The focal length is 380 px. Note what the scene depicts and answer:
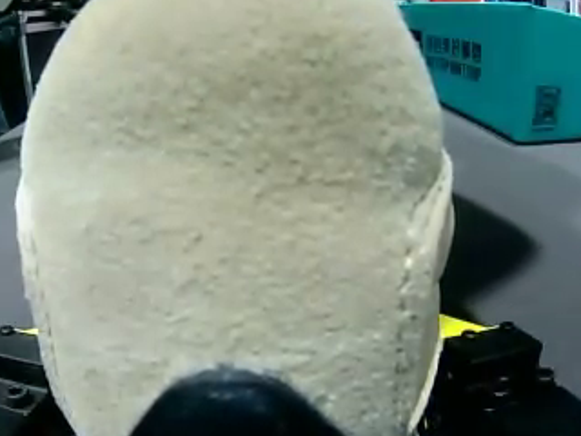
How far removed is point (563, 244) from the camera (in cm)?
18.8

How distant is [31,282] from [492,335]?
0.315 feet

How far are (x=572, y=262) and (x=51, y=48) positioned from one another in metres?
2.281

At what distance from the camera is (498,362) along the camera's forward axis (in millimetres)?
71

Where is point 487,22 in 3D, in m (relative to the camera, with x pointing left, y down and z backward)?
(-0.220, -0.203, -0.340)

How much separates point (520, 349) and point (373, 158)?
0.060 meters

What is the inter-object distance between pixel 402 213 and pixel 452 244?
165mm

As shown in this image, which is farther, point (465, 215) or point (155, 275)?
point (465, 215)

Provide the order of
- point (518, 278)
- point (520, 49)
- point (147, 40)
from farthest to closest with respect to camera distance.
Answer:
1. point (520, 49)
2. point (518, 278)
3. point (147, 40)

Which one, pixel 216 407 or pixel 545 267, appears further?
pixel 545 267

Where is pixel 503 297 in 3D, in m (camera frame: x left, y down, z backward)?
(-0.099, 0.039, -0.157)

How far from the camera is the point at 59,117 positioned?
47mm

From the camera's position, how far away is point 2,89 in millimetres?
1472

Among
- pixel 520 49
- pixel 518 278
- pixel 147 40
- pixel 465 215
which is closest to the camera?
pixel 147 40

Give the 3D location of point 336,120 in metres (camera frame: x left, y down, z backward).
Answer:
(-0.006, -0.012, -0.049)

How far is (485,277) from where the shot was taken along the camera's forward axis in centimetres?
17.2

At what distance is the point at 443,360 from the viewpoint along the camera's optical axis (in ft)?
0.256

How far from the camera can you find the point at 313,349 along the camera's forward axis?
0.166ft

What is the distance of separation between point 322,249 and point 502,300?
0.477 feet

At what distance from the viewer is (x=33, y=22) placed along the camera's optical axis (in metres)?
1.454

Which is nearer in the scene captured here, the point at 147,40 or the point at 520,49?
the point at 147,40

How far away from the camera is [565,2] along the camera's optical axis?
14.356 ft

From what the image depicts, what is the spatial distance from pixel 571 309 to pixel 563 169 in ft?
0.651
